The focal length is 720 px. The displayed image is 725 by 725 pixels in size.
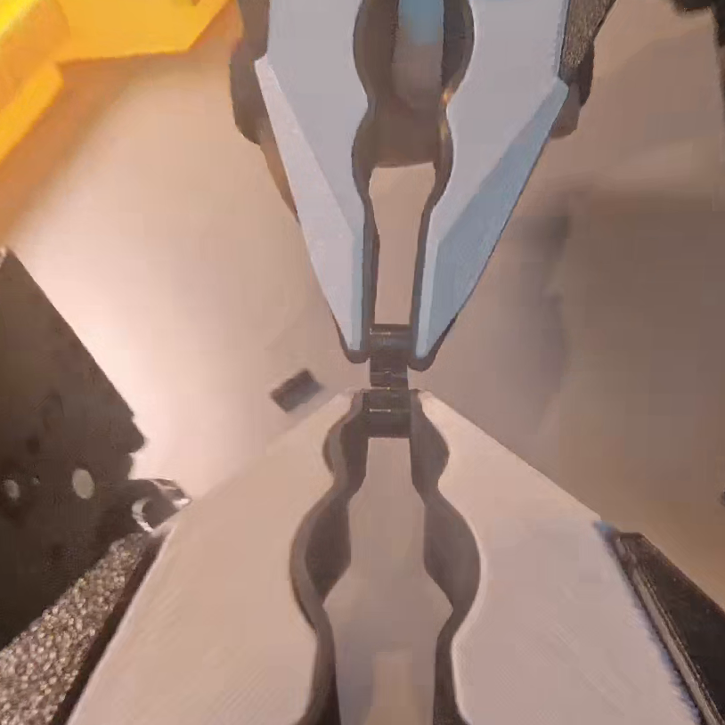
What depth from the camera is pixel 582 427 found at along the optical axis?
21.7cm

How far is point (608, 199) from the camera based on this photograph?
28.7 centimetres

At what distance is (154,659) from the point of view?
7.5cm

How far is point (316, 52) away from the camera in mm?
162

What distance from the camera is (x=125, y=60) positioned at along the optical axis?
482 mm

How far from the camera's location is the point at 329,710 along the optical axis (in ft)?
0.228

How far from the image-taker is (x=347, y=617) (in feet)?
0.624
